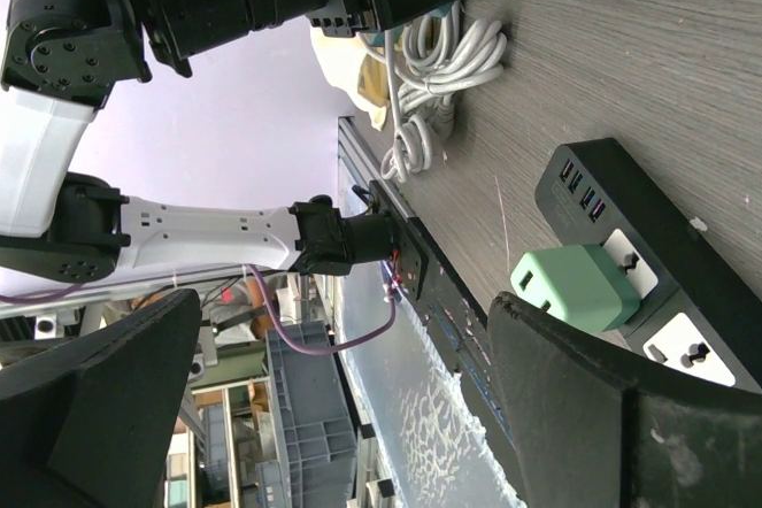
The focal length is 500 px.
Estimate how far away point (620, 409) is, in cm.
7.6
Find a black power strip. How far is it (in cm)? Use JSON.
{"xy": [598, 194], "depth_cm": 25.3}
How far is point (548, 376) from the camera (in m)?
0.103
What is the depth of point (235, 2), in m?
0.288
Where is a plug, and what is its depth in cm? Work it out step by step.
Location: (568, 278)
Opposite edges: (526, 253), (633, 312)
Size in the image = √((633 − 526)² + (312 − 253)²) = 122 px
Physical size ≈ 5.6 cm
Depth = focal length × physical size ÷ size in the image = 500 × 5.6 ÷ 122 = 23.0 cm
